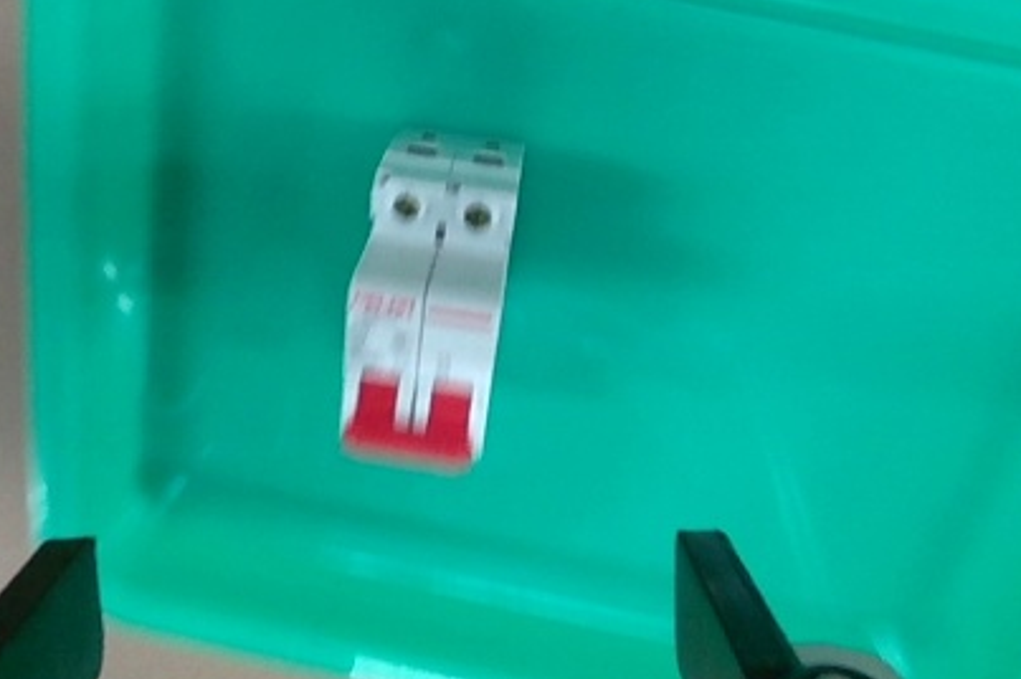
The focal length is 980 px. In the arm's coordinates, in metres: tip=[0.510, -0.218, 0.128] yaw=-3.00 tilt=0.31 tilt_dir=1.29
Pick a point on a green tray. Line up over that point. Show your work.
Green tray: at (882, 285)
Where the gripper would land: (441, 334)
Offset right in the image ≈ 0.119 m
Offset up in the image ≈ -0.016 m, ignoring height (the point only appears above the landing spot because of the viewpoint)
Image right, in the arm's axes = (cos(yaw), sin(yaw)) = (cos(-3.00), sin(-3.00)) = (-0.990, -0.141)
Image up, in the arm's axes = (-sin(yaw), cos(yaw)) = (0.141, -0.990)
Move = offset right * image right + offset up * image up = 0.119 * (-0.990, -0.141) + (-0.016) * (0.141, -0.990) = (-0.120, -0.001) m
Target = tip + move = (0.510, -0.218) + (-0.120, -0.001) = (0.390, -0.219) m
Distance to move = sqrt((-0.120)^2 + (-0.001)^2) = 0.120 m
Lined up before the move (within 0.02 m)? 0.120 >= 0.02, so no
